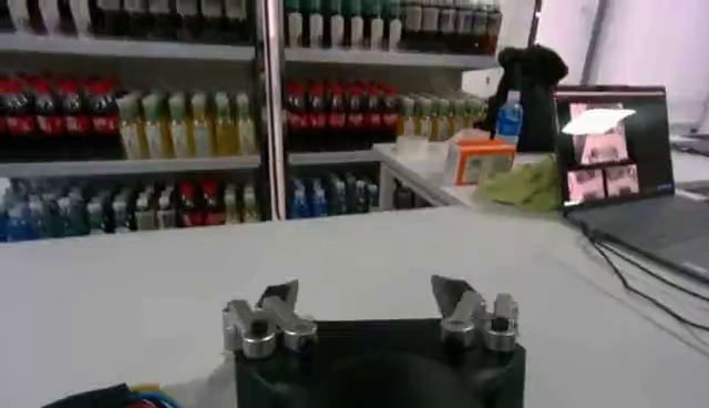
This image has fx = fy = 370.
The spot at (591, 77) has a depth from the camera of 2.42 m.
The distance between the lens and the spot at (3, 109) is 1.06 m.
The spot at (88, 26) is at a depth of 1.07 m.
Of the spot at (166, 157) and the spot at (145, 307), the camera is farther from the spot at (166, 157).
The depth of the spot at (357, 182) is 1.47 m.
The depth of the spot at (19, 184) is 1.34 m.
